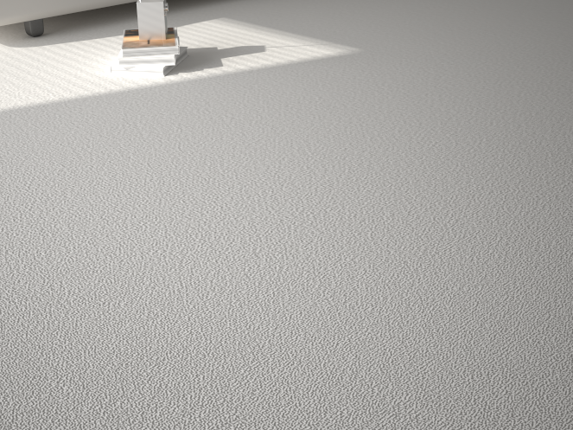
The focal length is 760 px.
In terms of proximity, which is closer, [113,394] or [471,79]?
[113,394]

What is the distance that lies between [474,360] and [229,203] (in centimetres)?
65

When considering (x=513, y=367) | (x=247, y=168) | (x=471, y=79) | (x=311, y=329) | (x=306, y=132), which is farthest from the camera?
(x=471, y=79)

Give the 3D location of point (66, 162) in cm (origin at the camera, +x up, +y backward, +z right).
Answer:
(13, -184, -54)

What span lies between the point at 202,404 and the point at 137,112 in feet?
4.04

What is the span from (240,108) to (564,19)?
1.64 meters

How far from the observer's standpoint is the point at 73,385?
1.12 m

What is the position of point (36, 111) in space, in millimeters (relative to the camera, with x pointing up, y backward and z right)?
(298, -2169, -726)

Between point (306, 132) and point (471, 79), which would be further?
point (471, 79)

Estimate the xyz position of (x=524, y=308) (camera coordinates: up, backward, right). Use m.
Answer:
(-0.15, -1.29, 0.38)

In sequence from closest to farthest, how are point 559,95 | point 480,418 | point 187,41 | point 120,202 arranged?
point 480,418 < point 120,202 < point 559,95 < point 187,41

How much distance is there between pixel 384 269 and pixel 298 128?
719mm

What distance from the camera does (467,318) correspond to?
126 centimetres

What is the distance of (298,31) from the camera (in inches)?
117

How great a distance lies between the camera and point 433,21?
3.11m

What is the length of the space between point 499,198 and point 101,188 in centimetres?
87

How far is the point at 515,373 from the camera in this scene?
3.76ft

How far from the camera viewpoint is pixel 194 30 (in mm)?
3023

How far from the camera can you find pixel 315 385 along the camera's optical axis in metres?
1.12

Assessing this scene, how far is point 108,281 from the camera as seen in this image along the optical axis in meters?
1.36

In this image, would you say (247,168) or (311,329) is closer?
(311,329)

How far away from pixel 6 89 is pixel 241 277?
1.37 metres

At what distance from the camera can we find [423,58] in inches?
103
